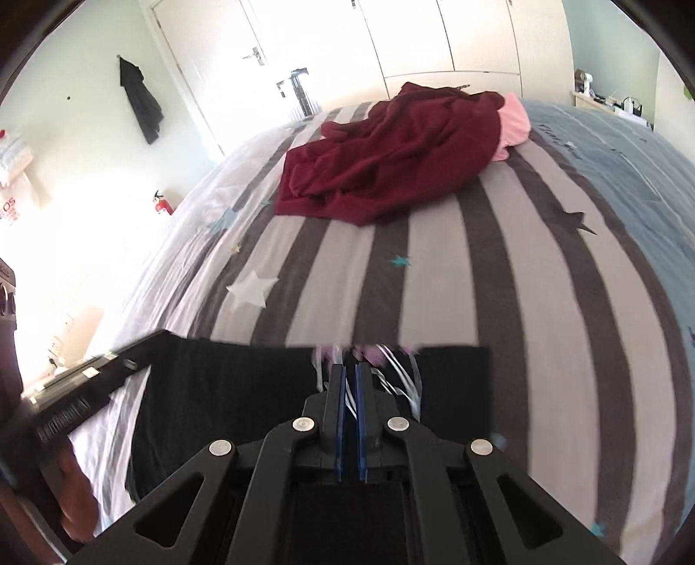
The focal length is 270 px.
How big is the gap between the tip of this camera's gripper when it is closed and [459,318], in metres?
0.111

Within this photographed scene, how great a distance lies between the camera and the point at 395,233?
276 millimetres

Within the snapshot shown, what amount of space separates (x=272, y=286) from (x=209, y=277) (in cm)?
12.3

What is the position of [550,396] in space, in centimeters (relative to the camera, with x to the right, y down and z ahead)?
(14.2, 6.8, 13.8)

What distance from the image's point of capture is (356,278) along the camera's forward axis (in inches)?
9.91

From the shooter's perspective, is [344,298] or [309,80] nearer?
[344,298]

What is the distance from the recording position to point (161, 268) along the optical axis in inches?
16.30

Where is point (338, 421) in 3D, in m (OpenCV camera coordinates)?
(-0.003, 0.041, 0.084)

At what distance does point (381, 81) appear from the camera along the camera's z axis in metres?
1.088

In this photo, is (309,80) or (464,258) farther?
(309,80)

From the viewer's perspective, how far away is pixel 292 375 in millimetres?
198

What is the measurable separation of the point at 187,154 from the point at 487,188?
8.091ft

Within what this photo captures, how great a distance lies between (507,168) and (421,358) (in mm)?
318

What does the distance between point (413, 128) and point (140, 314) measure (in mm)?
518

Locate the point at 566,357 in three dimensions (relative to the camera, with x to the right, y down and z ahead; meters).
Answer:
(0.165, 0.044, 0.147)

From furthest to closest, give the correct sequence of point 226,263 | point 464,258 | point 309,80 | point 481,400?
point 309,80 → point 226,263 → point 464,258 → point 481,400

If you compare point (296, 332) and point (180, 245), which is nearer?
point (296, 332)

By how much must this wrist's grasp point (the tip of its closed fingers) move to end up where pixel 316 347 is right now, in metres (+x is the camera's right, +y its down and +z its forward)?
(-0.026, 0.002, 0.084)

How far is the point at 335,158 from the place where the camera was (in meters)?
0.365

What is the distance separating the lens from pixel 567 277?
0.599 ft

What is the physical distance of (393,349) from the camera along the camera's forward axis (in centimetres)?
19.0

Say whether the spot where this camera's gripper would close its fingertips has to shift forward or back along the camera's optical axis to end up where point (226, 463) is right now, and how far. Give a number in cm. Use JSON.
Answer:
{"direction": "back", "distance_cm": 6.9}

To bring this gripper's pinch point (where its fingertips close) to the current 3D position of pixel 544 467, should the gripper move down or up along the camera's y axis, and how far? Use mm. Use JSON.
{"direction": "down", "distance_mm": 74}

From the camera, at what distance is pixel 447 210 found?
0.277m

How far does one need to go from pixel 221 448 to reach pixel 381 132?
0.431 metres

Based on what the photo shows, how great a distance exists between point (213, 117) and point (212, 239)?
1.973 metres

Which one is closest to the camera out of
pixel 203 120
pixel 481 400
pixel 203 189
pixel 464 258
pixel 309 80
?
pixel 481 400
